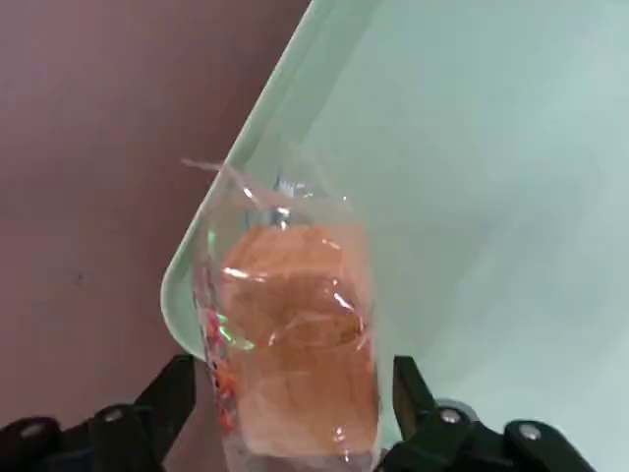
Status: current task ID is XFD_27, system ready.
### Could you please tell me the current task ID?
The current task ID is XFD_27.

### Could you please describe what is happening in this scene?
A clear plastic package holding something light brown, possibly bread, sits between two black gripper fingers. It overlaps the edge of a pale green tray. The tray rests on a plain brownish-pink surface.

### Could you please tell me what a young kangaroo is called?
A young kangaroo is called a joey.

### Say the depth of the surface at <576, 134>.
Roughly 187 mm.

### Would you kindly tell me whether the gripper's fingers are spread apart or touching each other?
Spread apart

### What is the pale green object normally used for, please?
Carrying or holding items

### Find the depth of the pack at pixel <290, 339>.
Roughly 131 mm.

